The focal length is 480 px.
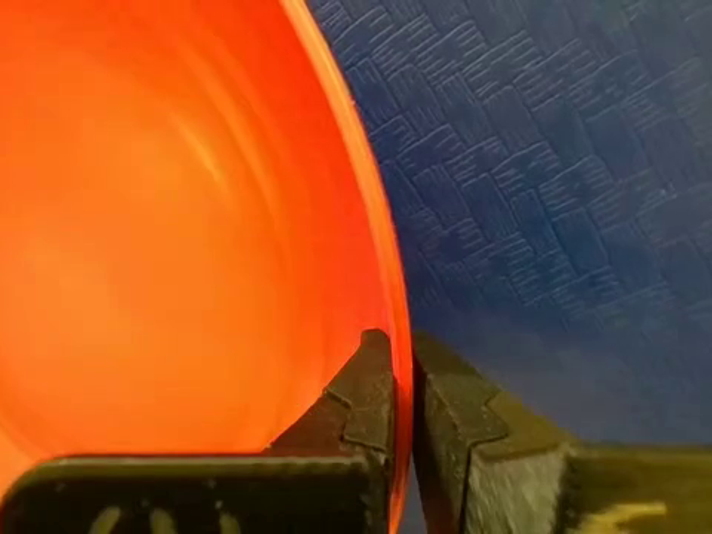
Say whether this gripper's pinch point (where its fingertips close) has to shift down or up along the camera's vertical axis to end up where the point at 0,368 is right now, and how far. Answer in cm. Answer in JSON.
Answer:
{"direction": "down", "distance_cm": 2.0}

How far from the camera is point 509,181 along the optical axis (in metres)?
0.119

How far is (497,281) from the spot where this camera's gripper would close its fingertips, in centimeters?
3.5

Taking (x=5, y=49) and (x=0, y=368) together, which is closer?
(x=5, y=49)

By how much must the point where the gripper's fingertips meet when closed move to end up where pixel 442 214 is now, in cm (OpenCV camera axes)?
(1.3, -3.3, 1.7)

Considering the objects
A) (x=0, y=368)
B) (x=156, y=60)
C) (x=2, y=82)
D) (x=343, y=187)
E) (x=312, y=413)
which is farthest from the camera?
(x=0, y=368)

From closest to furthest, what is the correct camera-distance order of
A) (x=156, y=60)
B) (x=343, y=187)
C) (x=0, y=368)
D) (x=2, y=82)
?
(x=343, y=187)
(x=156, y=60)
(x=2, y=82)
(x=0, y=368)

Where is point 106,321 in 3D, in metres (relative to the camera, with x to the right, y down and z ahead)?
(-0.082, 0.018, 0.156)

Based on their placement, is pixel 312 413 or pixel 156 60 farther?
pixel 156 60

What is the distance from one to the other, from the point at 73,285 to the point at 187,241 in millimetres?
51

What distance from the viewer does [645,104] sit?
106 mm

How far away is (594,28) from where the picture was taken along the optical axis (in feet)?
0.344

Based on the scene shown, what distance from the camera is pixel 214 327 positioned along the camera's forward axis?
0.141 meters

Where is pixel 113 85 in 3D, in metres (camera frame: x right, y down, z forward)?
(-0.067, -0.050, 0.131)

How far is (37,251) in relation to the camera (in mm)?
159

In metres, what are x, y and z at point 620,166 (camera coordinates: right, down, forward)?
(0.061, -0.023, 0.110)

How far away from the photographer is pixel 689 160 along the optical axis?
4.16 inches

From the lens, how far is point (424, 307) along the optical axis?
0.441 feet

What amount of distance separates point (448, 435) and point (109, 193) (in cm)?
12.3

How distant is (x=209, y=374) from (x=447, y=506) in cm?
9.5

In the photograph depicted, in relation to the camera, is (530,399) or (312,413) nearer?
(312,413)

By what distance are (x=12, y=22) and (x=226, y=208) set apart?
0.084 meters

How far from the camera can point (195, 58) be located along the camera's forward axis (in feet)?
0.378

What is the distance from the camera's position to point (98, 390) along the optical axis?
0.538 feet

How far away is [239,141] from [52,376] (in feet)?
0.389

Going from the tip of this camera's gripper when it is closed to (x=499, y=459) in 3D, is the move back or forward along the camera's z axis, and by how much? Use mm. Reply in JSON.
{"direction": "back", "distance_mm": 54}

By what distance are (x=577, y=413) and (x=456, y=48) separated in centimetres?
10.0
